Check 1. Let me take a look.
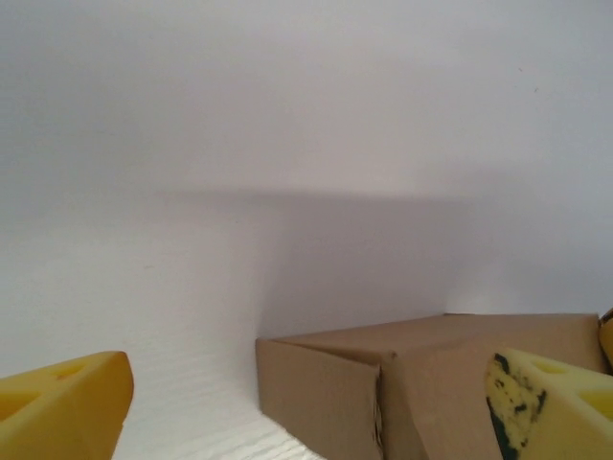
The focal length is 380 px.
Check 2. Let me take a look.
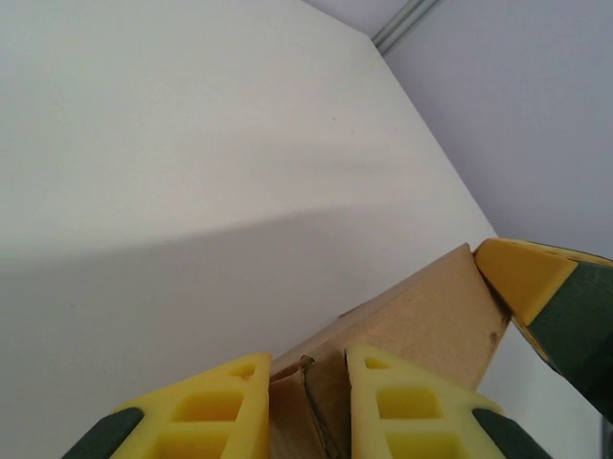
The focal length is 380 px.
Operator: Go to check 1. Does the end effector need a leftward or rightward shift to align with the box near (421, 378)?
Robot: right
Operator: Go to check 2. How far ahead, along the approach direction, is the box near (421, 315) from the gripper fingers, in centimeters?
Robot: 3.2
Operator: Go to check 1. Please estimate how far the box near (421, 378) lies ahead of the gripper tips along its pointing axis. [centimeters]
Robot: 3.1
